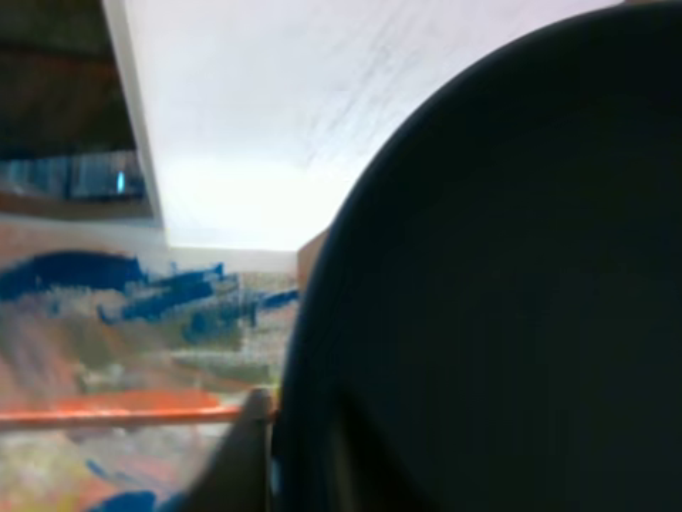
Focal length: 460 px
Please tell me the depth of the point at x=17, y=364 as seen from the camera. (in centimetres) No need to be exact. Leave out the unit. 103
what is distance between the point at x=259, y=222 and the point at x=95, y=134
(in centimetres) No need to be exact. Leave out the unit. 56
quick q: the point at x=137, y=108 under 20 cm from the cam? no
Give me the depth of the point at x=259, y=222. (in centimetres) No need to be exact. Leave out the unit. 99
